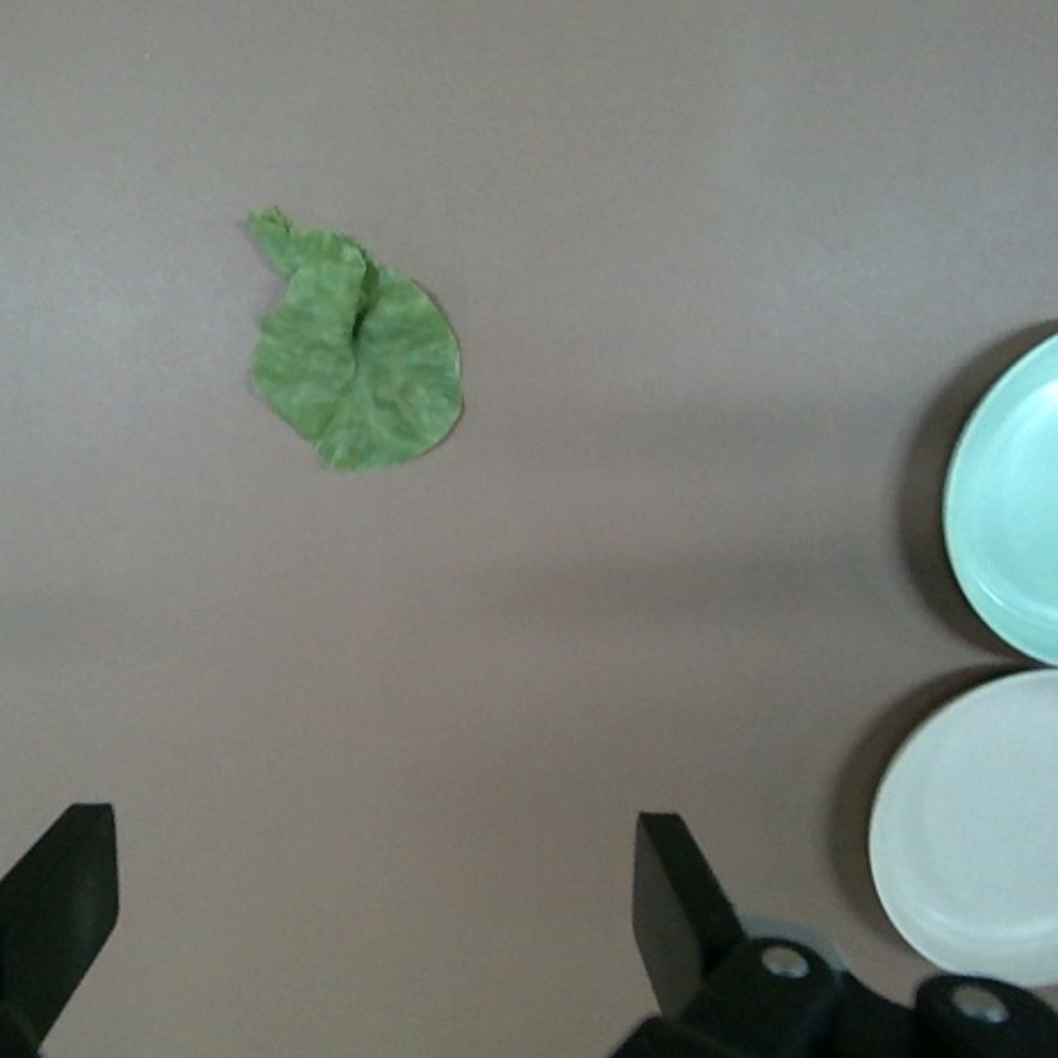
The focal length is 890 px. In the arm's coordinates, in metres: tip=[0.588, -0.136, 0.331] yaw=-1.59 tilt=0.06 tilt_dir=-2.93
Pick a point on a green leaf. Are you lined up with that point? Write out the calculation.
Green leaf: pixel (358, 358)
Going straight down, the gripper lands at: (407, 546)
Gap right in the picture ≈ -0.023 m
Gap up in the picture ≈ 0.105 m
Picture right, in the arm's axes = (cos(yaw), sin(yaw)) = (cos(-1.59), sin(-1.59)) = (-0.019, -1.000)
Picture up, in the arm's axes = (-sin(yaw), cos(yaw)) = (1.000, -0.019)
Move = gap right × picture right + gap up × picture up = -0.023 × (-0.019, -1.000) + 0.105 × (1.000, -0.019) = (0.105, 0.021) m
Goal = tip + move = (0.588, -0.136) + (0.105, 0.021) = (0.693, -0.115) m
Distance to move = √(0.105² + 0.021²) = 0.107 m
Lined up (within 0.02 m)? 0.107 ≥ 0.02, so no
